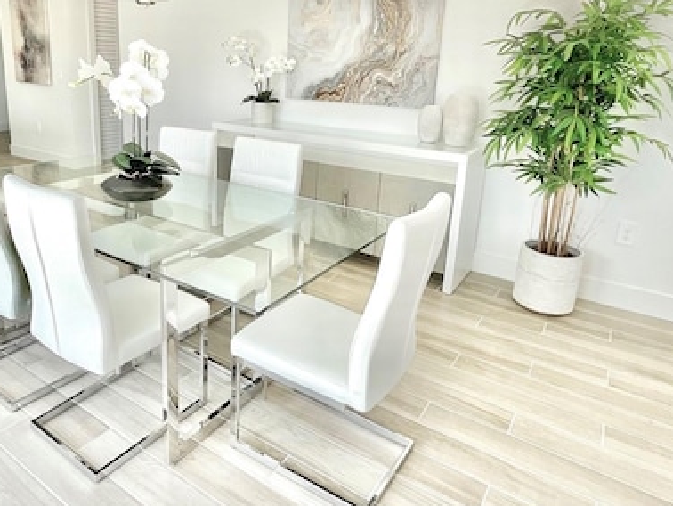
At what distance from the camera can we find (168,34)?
408cm

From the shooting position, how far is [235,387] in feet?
6.21

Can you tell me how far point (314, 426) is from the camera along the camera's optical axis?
6.64ft

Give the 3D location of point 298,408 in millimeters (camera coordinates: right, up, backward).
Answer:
(-177, -613, -2101)

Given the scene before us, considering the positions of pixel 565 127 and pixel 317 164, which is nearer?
pixel 565 127

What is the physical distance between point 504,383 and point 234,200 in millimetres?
1467

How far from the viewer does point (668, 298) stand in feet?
10.1

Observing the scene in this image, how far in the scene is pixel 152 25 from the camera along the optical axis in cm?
413

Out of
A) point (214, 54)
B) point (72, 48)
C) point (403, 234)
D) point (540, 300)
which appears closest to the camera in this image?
point (403, 234)

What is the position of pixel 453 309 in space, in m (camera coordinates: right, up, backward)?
(0.62, -0.29, -2.99)

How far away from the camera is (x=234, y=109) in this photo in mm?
3964

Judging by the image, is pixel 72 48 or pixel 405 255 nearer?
pixel 405 255

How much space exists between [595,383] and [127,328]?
2012 mm

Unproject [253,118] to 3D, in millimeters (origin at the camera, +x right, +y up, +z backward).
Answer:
(-648, 1036, -3634)

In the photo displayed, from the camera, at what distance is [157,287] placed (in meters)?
1.91

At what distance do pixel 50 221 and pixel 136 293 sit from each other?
60cm

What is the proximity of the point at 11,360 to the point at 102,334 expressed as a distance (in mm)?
1004

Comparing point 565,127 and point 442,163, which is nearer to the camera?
point 565,127

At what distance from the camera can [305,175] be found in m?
3.30

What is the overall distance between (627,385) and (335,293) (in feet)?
4.64

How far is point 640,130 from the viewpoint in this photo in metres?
2.89

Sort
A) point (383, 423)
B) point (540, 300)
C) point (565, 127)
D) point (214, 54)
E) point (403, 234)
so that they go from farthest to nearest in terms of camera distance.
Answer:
point (214, 54) > point (540, 300) > point (565, 127) > point (383, 423) > point (403, 234)

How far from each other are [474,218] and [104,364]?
2416 millimetres
